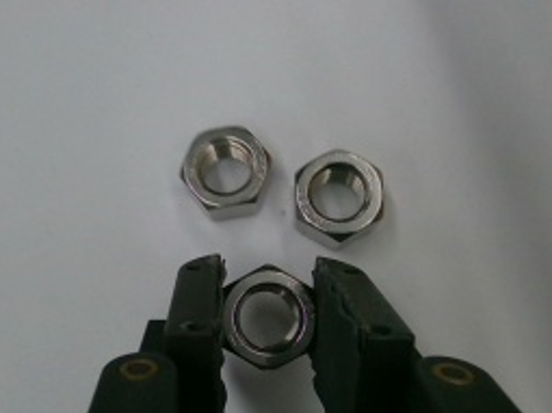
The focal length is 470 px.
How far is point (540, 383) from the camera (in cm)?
11.2
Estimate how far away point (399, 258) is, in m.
0.122
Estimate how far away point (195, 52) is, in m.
0.140
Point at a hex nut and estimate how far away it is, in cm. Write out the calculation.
Position in the image: (267, 280)
Opposite edges: (245, 360), (291, 277)
Span in pixels = sqrt((291 - 245)^2 + (360 - 277)^2) = 95 px
True span: about 1.9 cm
Distance from the camera = focal length * true span / span in pixels = 470 * 1.9 / 95 = 9.4 cm
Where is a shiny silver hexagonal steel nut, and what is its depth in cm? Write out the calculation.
Position in the image: (221, 143)
Opposite edges: (198, 136), (258, 207)
Span in pixels = sqrt((258 - 198)^2 + (207 - 136)^2) = 93 px
True span: about 2.4 cm
Distance from the camera = focal length * true span / span in pixels = 470 * 2.4 / 93 = 12.1 cm
